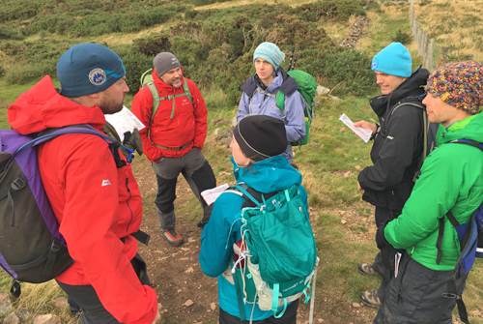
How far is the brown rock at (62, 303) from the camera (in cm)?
330.1
